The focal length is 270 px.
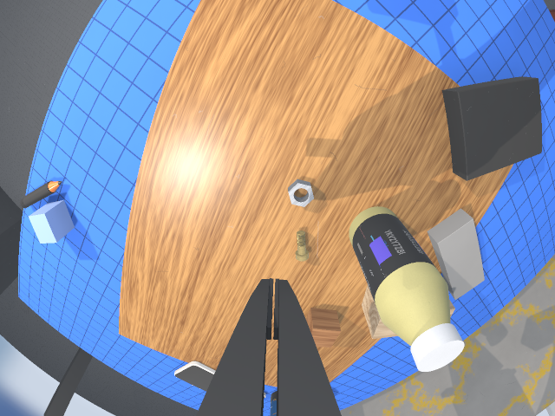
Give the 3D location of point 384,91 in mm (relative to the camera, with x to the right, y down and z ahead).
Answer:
(86, -94, 189)

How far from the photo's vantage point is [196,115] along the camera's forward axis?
0.656ft

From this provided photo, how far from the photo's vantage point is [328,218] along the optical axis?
238mm

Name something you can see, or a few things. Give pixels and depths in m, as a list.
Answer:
- marker (40,193): 0.216 m
- bolt (301,247): 0.240 m
- box (493,125): 0.170 m
- nut (302,199): 0.225 m
- block (458,252): 0.227 m
- bottle (406,288): 0.142 m

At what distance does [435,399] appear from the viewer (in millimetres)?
400

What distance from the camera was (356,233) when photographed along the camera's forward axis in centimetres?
22.2

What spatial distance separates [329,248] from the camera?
0.827 ft

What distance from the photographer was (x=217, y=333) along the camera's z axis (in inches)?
12.22

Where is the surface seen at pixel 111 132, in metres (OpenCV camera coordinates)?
(-0.152, -0.070, 0.205)

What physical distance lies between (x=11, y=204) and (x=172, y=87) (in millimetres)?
1852

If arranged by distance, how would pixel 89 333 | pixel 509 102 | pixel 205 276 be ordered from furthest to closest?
1. pixel 89 333
2. pixel 205 276
3. pixel 509 102

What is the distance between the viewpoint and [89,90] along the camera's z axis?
187 millimetres

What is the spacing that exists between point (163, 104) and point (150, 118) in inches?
0.71

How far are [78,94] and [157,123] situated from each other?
3.77 inches

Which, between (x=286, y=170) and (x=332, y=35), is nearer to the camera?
(x=332, y=35)

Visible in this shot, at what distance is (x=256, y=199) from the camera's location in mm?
231

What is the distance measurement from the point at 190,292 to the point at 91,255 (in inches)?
5.26
